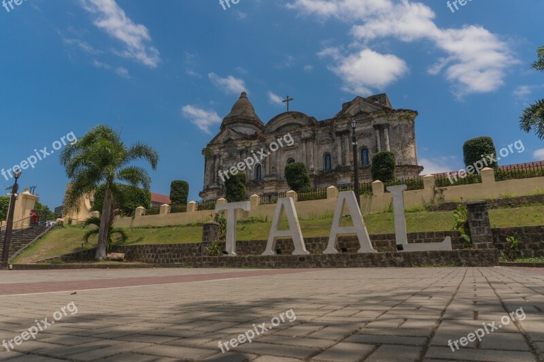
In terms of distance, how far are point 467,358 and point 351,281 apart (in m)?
4.54

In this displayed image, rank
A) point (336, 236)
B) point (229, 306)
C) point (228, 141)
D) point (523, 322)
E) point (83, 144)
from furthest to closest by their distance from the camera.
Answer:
point (228, 141), point (83, 144), point (336, 236), point (229, 306), point (523, 322)

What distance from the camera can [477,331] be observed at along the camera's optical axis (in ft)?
6.60

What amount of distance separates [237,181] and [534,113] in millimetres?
25138

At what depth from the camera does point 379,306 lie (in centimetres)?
304

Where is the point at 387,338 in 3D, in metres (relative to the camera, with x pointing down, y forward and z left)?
(0.89, 1.89, -0.65)

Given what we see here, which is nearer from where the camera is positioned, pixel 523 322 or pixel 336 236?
pixel 523 322

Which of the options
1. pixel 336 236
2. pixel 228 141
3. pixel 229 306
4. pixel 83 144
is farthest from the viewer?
pixel 228 141

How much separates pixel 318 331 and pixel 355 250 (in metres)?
12.6

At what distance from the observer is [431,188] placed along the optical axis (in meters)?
20.4

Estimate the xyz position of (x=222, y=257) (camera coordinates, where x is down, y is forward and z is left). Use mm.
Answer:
(3169, 13984, 2051)

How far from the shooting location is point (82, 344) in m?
1.99

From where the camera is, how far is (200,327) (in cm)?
237

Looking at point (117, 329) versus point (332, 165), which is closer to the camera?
point (117, 329)

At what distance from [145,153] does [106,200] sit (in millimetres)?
3607

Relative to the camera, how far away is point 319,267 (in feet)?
39.4

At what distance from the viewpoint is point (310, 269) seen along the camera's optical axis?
1126 centimetres

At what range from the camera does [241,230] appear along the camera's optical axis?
21.6m

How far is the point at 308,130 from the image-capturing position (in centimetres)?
3816

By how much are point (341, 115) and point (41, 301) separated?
116 feet

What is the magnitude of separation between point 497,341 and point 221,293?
3418 millimetres

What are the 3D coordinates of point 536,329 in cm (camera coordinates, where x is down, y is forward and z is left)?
(88, 200, -157)

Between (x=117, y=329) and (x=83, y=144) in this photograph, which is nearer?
(x=117, y=329)
